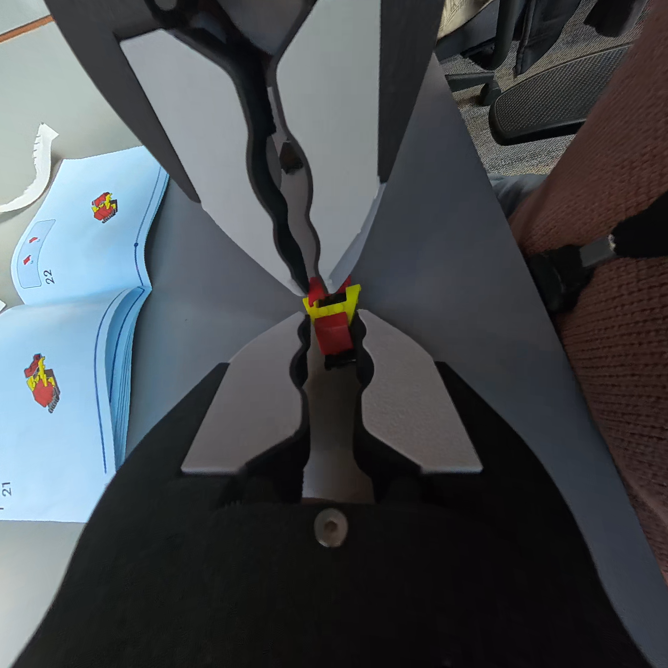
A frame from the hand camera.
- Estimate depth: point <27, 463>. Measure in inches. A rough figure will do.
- 6 inches
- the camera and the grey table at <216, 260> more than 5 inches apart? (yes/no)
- yes
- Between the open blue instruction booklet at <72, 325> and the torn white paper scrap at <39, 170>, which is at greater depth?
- the torn white paper scrap
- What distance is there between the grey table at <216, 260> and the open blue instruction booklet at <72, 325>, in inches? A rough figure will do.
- 3 inches
